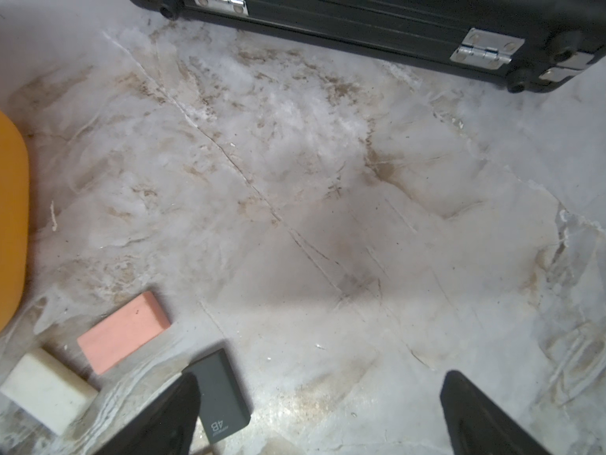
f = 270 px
**Question:** If only the white eraser at (43, 386) can be moved, which way, right or left, should it go in the camera image to line up with the gripper?
**Answer:** Right.

**Question:** If the image were wrongly displayed as its mirror image, which way would one look from the dark eraser at (224, 411) to find the white eraser at (43, 386), left or right?
**Answer:** Right.

**Question:** From the camera's perspective, if the gripper moves sideways to knock the dark eraser at (224, 411) aside, is the gripper side closest to the dark eraser at (224, 411) its right or left?
**Answer:** Left.

**Question:** Which half of the photo would you search to find the pink eraser at (137, 322), right or left?
**Answer:** Left.

